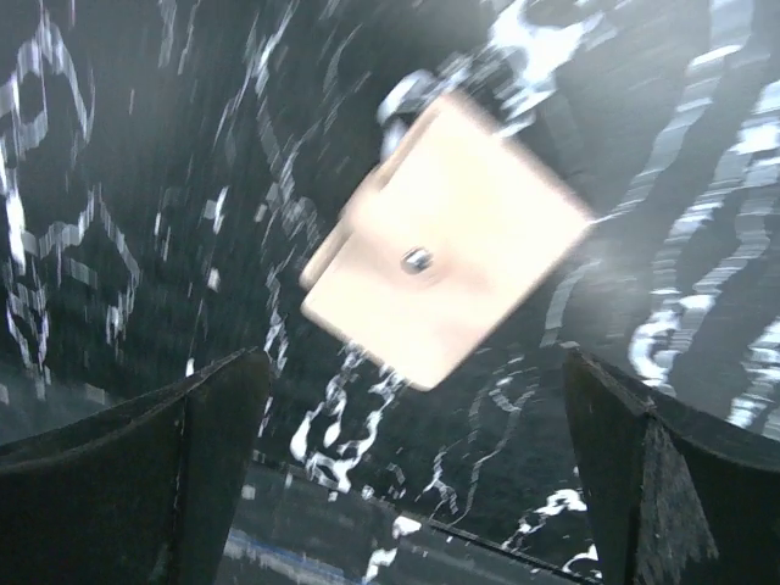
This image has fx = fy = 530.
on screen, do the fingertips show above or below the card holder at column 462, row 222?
Below.
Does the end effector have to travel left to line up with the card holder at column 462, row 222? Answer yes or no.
No.
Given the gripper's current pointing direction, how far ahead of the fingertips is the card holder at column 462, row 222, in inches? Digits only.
2.9
